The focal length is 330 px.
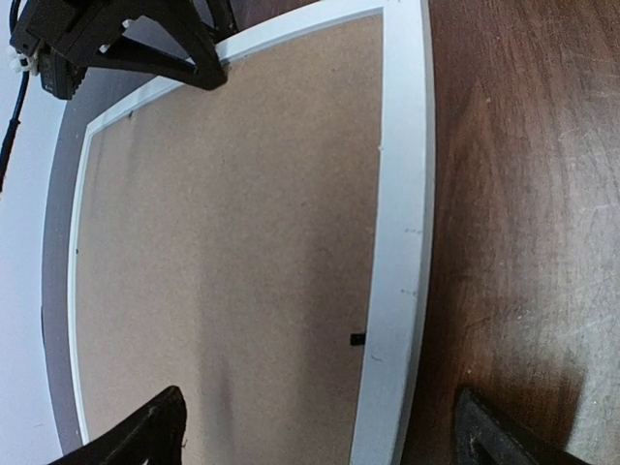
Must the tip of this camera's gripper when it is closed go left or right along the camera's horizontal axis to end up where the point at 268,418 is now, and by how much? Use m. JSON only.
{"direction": "left", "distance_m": 0.022}

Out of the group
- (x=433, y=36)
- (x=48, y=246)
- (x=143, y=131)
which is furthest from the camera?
(x=48, y=246)

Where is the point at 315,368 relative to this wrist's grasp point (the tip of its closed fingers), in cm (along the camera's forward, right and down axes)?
(2.2, -0.2, -0.6)

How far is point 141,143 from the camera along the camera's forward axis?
0.205 m

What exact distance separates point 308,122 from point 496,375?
11.4 cm

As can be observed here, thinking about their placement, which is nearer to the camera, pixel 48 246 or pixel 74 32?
pixel 74 32

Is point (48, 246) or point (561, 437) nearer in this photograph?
point (561, 437)

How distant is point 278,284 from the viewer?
0.127 metres

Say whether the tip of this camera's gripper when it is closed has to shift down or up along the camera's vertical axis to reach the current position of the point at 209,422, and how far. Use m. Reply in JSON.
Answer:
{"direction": "down", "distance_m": 0.042}

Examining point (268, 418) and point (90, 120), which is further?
point (90, 120)

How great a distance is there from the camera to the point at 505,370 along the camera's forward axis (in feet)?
0.284

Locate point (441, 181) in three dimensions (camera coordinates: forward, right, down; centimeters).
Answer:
(10.3, 4.1, -2.0)

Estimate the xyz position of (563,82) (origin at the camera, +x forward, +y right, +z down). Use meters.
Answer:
(0.079, 0.082, -0.054)

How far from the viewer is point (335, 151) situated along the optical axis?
0.381 feet

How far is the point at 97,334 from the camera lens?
9.16 inches

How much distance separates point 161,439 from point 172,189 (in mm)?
137

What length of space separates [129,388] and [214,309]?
0.429ft

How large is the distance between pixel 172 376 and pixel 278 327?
0.091 metres

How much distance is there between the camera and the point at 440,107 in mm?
103

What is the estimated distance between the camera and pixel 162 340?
0.172 metres

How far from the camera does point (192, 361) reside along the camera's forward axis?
155 millimetres

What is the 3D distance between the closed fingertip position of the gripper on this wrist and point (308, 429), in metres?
0.031

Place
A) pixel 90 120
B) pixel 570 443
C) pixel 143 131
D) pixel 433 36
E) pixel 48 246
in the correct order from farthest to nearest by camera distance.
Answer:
pixel 48 246
pixel 90 120
pixel 143 131
pixel 433 36
pixel 570 443

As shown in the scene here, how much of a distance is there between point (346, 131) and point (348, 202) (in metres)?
0.027

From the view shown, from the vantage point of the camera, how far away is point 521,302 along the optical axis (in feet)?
0.282

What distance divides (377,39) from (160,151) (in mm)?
150

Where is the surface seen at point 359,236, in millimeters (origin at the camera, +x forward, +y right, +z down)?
(109, 14, -2)
